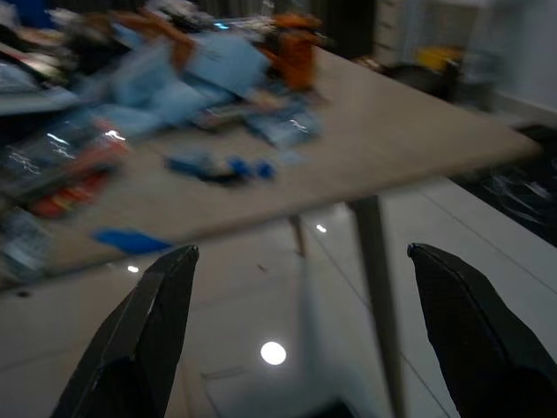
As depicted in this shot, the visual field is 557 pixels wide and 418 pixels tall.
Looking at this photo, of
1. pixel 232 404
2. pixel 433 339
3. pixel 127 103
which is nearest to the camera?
pixel 433 339

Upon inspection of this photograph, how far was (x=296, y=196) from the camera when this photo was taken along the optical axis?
0.354 m

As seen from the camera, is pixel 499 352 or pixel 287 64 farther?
pixel 287 64

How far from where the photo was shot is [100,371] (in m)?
0.062

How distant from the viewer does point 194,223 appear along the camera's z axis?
326mm

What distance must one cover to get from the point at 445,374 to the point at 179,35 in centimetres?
55.4

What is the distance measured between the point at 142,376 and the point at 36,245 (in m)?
0.278

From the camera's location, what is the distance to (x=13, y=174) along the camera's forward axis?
37.0 centimetres

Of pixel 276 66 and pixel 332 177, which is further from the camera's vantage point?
pixel 276 66

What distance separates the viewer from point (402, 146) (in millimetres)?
416

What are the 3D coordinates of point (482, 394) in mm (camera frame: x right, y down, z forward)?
(41, 37, 73)

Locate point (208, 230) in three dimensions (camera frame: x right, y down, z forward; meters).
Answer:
(-0.063, 0.019, 0.321)

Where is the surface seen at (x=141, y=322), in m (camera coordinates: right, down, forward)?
(-0.027, 0.022, 0.071)

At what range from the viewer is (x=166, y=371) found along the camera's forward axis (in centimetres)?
7.9

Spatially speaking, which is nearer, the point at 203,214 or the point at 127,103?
the point at 203,214

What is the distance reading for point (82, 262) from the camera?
0.285 meters

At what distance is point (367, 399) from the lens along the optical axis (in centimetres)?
84.6

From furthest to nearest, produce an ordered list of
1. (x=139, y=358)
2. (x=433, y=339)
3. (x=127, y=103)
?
(x=127, y=103)
(x=433, y=339)
(x=139, y=358)

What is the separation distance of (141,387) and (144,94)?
49.5cm

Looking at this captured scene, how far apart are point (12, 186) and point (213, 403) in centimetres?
73.3

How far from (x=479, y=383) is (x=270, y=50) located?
2.036ft

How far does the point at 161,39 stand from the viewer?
1.693 feet

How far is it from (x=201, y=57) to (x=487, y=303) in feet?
1.696
